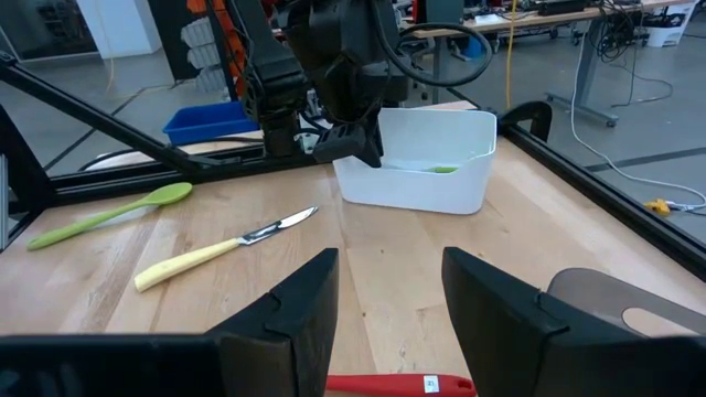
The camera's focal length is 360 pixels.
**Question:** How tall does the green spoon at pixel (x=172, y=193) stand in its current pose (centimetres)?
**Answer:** It stands 1.6 cm high.

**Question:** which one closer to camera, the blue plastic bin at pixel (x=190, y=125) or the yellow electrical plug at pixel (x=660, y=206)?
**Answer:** The closer one is the yellow electrical plug.

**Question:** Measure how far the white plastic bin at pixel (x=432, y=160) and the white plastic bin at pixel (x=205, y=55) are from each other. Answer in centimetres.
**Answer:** Looks like 241.1 cm.

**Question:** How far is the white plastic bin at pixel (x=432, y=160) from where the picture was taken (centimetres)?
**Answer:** That's 52.5 cm.

